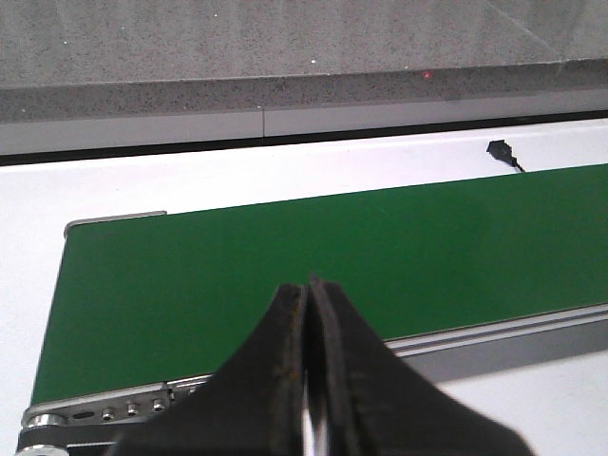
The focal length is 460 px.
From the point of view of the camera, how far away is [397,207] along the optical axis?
0.41 metres

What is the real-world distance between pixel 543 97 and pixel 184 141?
1.572 ft

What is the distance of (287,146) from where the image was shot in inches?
23.17

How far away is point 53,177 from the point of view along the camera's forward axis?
0.53 meters

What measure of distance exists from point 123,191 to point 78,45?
197 millimetres

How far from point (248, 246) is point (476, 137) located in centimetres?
38.7

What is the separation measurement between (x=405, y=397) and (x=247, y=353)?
0.03m

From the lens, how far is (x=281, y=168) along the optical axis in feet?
1.82

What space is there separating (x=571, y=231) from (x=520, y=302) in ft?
0.31

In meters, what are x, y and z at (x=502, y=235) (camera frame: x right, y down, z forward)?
(0.162, 0.023, 0.384)

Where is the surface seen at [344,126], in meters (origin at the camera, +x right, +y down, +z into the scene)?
(0.051, -0.103, 0.599)

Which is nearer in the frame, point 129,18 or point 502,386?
point 502,386

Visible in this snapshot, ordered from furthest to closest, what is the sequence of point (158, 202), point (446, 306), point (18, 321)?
point (158, 202), point (18, 321), point (446, 306)

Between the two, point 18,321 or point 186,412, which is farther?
point 18,321

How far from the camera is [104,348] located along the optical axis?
0.990 feet

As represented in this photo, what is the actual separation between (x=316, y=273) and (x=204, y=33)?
0.39 m

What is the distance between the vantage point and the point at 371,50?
0.58 metres

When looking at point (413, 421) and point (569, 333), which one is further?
point (569, 333)

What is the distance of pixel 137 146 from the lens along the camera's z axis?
56.8 cm

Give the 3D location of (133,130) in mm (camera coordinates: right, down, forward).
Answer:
(-201, -90, 550)

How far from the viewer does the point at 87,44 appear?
0.57m

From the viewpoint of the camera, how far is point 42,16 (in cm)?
57.6

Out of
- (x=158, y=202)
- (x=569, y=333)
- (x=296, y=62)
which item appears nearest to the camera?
(x=569, y=333)
